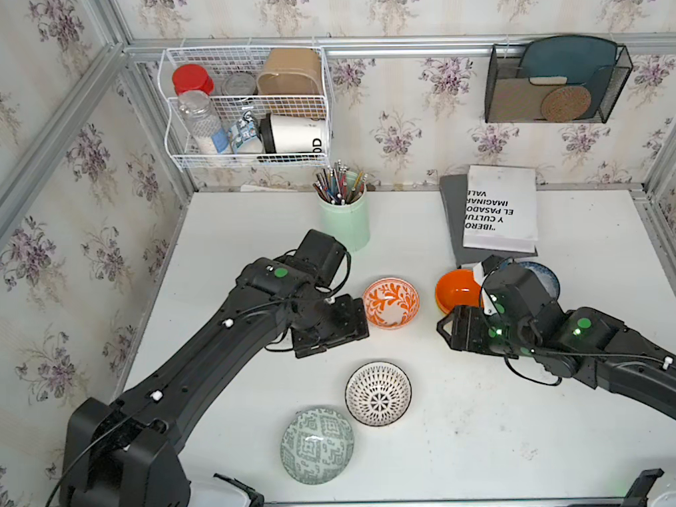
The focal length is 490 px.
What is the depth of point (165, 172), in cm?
116.6
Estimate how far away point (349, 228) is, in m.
1.052
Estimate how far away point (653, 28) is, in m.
0.971
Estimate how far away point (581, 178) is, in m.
1.264
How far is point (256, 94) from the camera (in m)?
0.945
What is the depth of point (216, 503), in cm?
57.4
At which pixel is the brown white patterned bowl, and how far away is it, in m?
(378, 394), 0.877 m
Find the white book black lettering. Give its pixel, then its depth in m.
(500, 214), 1.068 m
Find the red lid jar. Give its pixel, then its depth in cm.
(188, 78), 93.0 cm
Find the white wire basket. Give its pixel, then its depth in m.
(230, 107), 0.955 m
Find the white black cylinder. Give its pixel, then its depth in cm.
(280, 134), 93.7 cm
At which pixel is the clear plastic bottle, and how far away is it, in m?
(199, 116), 0.868 m
